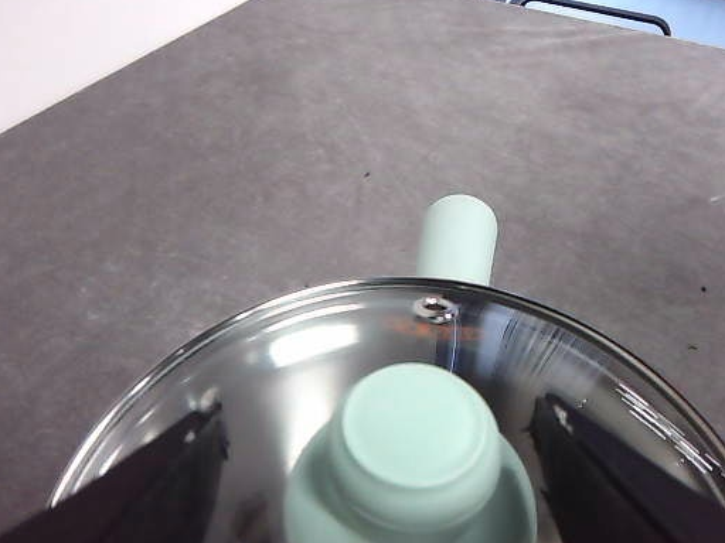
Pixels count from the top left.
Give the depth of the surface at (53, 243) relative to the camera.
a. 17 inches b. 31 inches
a
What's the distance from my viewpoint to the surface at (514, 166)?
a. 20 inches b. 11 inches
a
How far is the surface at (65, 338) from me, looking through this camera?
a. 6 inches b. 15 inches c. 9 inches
b
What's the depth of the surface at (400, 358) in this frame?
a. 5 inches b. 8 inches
b
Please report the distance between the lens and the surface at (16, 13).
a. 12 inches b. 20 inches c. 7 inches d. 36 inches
b
